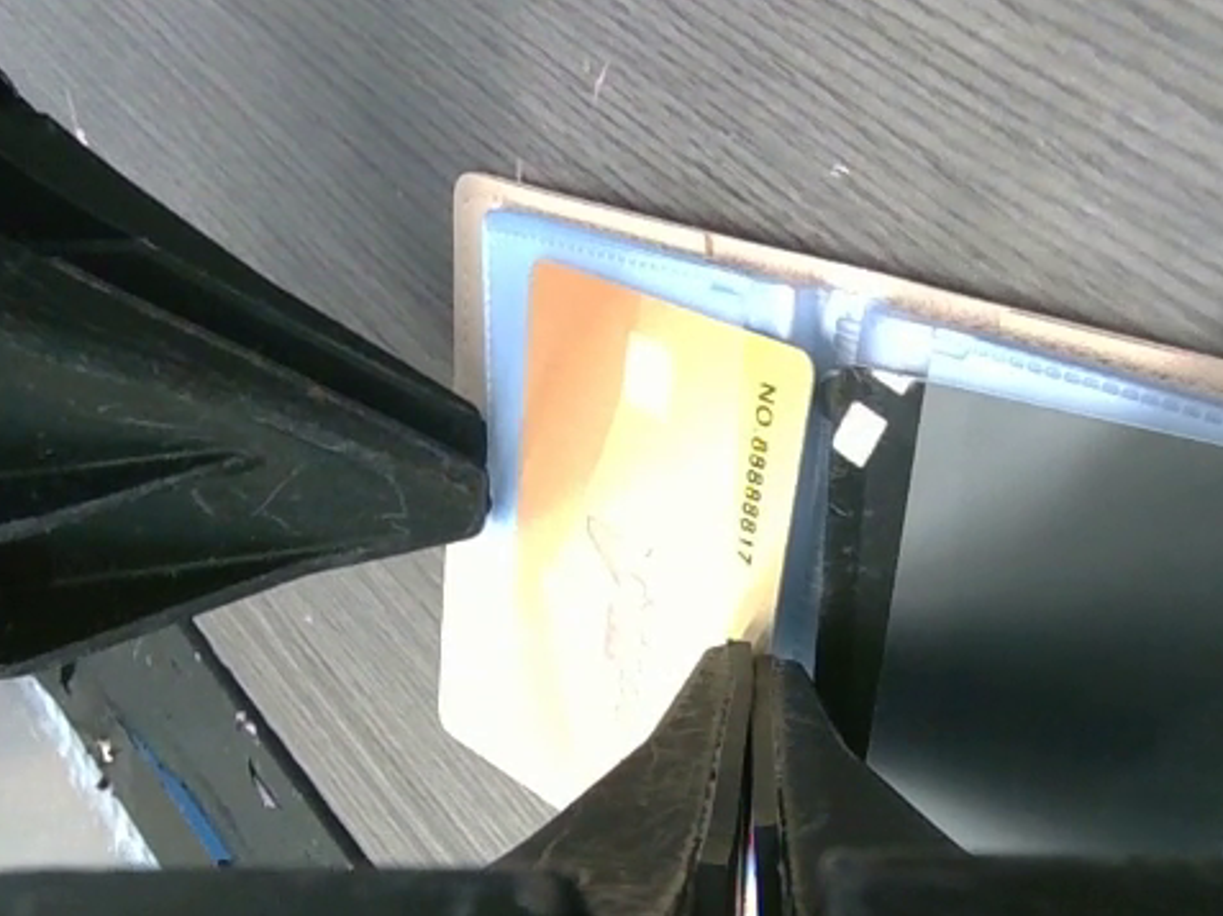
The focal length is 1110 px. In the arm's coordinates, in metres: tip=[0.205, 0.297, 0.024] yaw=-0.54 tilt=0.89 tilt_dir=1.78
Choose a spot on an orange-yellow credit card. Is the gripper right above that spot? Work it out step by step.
Orange-yellow credit card: pixel (616, 578)
Spot straight below the gripper: (803, 651)
Error right in the picture ≈ -0.033 m
Error up in the picture ≈ 0.006 m
Picture right, in the arm's axes = (cos(yaw), sin(yaw)) = (cos(-0.54), sin(-0.54)) = (0.858, -0.514)
Picture up, in the arm's axes = (-sin(yaw), cos(yaw)) = (0.514, 0.858)
Move = error right · picture right + error up · picture up = -0.033 · (0.858, -0.514) + 0.006 · (0.514, 0.858) = (-0.025, 0.022) m
New position = tip + move = (0.205, 0.297) + (-0.025, 0.022) = (0.180, 0.319) m
Length of the move = √((-0.025)² + 0.022²) = 0.033 m
Lined up (within 0.02 m)? 0.033 ≥ 0.02, so no
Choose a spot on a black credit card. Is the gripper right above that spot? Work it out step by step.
Black credit card: pixel (1062, 547)
Spot straight below the gripper: (803, 651)
Error right in the picture ≈ 0.040 m
Error up in the picture ≈ 0.024 m
Picture right, in the arm's axes = (cos(yaw), sin(yaw)) = (cos(-0.54), sin(-0.54)) = (0.858, -0.514)
Picture up, in the arm's axes = (-sin(yaw), cos(yaw)) = (0.514, 0.858)
Move = error right · picture right + error up · picture up = 0.040 · (0.858, -0.514) + 0.024 · (0.514, 0.858) = (0.047, 0.000) m
New position = tip + move = (0.205, 0.297) + (0.047, 0.000) = (0.252, 0.297) m
Length of the move = √(0.047² + 0.000²) = 0.047 m
Lined up (within 0.02 m)? 0.047 ≥ 0.02, so no
